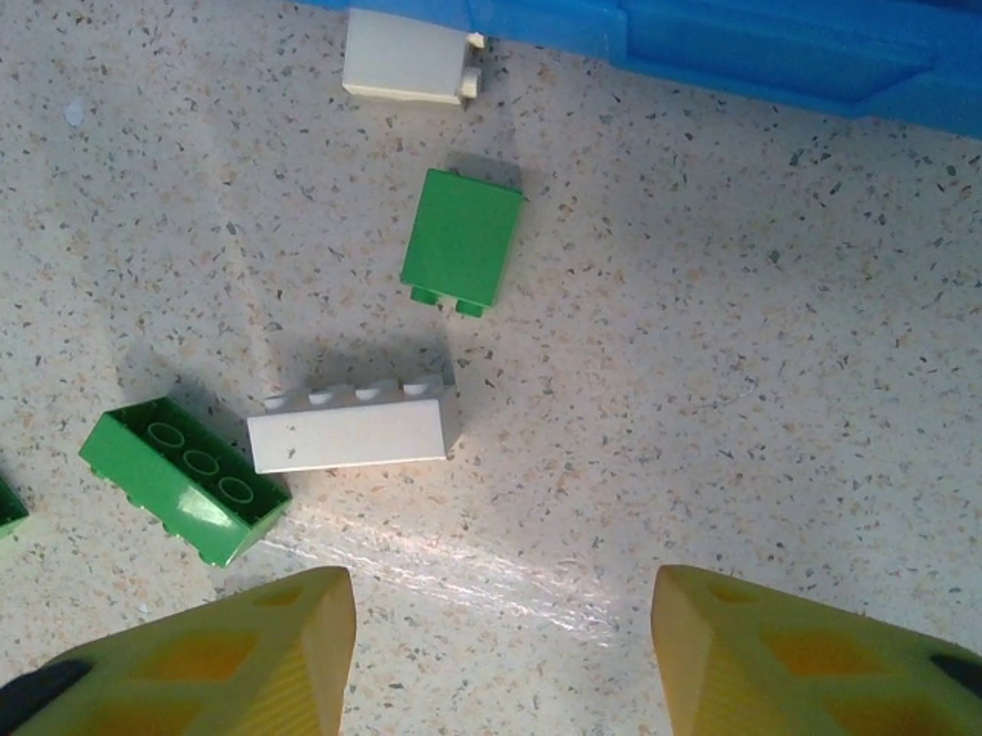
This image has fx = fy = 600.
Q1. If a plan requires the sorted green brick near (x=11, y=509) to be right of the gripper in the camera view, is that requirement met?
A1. no

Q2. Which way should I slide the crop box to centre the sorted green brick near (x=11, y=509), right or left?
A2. left

